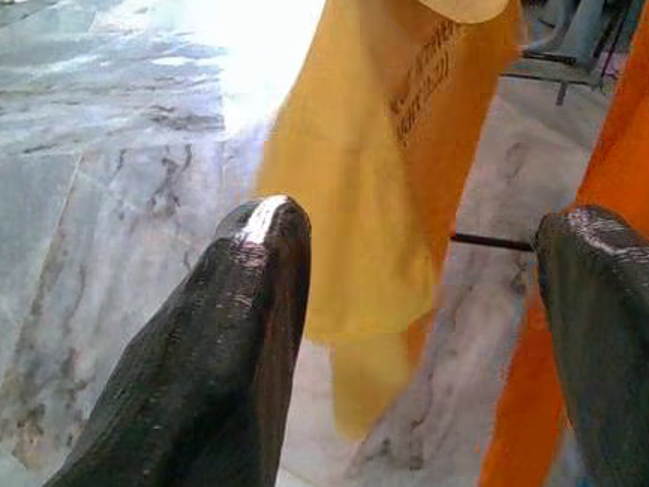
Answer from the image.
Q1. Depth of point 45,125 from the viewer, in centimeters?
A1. About 142.6 cm from the camera.

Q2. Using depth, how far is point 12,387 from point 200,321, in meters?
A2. Straight line: 1.000 m.

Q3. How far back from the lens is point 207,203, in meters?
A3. Around 1.240 m.

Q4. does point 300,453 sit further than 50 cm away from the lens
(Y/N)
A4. Y.

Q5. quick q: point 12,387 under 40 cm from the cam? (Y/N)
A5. N.

